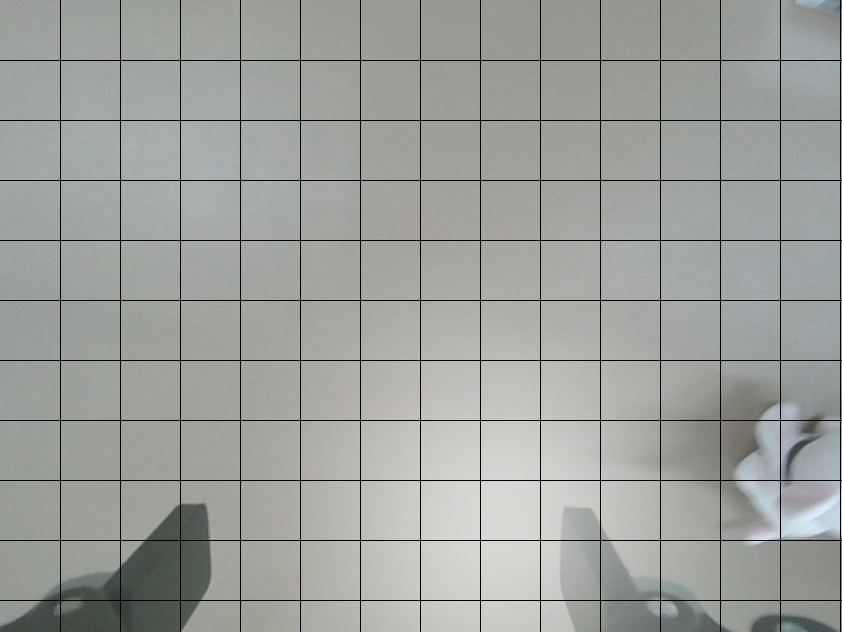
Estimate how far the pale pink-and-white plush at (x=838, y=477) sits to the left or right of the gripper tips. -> 326 mm right, more or less.
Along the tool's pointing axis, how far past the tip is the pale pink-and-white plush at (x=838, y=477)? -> Still 281 mm.
